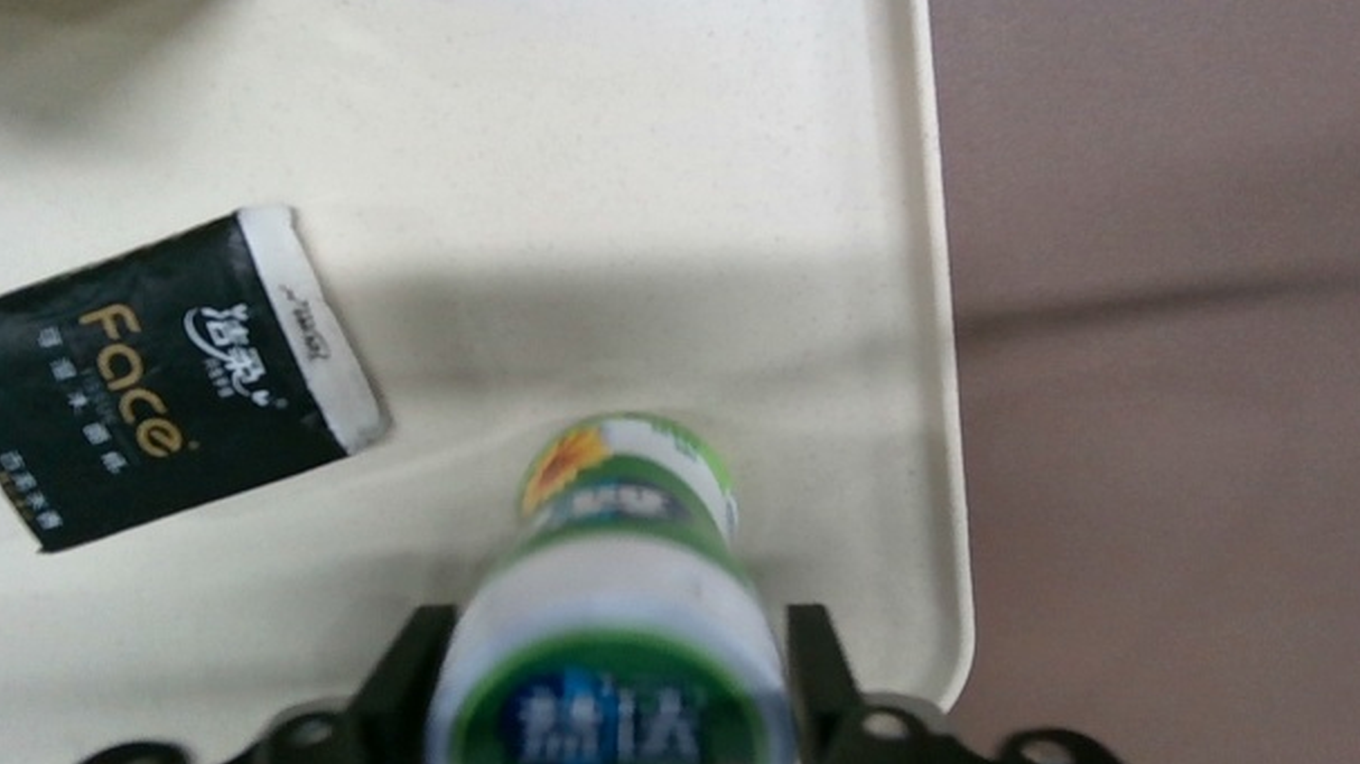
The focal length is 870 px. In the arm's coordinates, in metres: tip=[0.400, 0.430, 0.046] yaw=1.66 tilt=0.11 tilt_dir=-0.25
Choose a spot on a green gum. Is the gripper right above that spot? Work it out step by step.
Green gum: pixel (621, 697)
Spot straight below the gripper: (627, 636)
Gap right in the image ≈ 0.003 m
Gap up in the image ≈ 0.011 m (measured in the arm's xy plane; from this camera angle, the point appears below the landing spot)
Image right, in the arm's axes = (cos(yaw), sin(yaw)) = (cos(1.66), sin(1.66)) = (-0.089, 0.996)
Image up, in the arm's axes = (-sin(yaw), cos(yaw)) = (-0.996, -0.089)
Move = gap right · image right + gap up · image up = 0.003 · (-0.089, 0.996) + 0.011 · (-0.996, -0.089) = (-0.011, 0.002) m
Goal = tip + move = (0.400, 0.430) + (-0.011, 0.002) = (0.389, 0.432) m
Distance to move = √((-0.011)² + 0.002²) = 0.011 m
Lined up (within 0.02 m)? 0.011 < 0.02, so yes
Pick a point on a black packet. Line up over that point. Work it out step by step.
Black packet: pixel (157, 373)
Spot straight below the gripper: (627, 636)
Gap right in the image ≈ -0.094 m
Gap up in the image ≈ 0.044 m
Image right, in the arm's axes = (cos(yaw), sin(yaw)) = (cos(1.66), sin(1.66)) = (-0.089, 0.996)
Image up, in the arm's axes = (-sin(yaw), cos(yaw)) = (-0.996, -0.089)
Move = gap right · image right + gap up · image up = -0.094 · (-0.089, 0.996) + 0.044 · (-0.996, -0.089) = (-0.035, -0.098) m
Goal = tip + move = (0.400, 0.430) + (-0.035, -0.098) = (0.365, 0.332) m
Distance to move = √((-0.035)² + (-0.098)²) = 0.104 m
Lined up before the move (within 0.02 m)? 0.104 ≥ 0.02, so no
